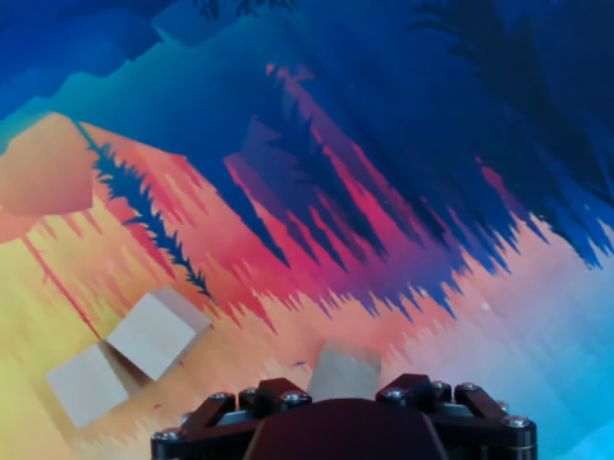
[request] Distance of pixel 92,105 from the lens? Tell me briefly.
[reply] From the lens, pixel 92,105 is about 306 mm away.
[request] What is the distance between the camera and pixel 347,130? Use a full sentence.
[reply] The estimated depth of pixel 347,130 from the camera is 293 mm.
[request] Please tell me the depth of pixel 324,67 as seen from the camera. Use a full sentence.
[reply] Seen from the camera, pixel 324,67 lies at a depth of 294 mm.
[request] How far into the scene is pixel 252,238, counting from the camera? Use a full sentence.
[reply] The distance between the camera and pixel 252,238 comes out to 299 mm.
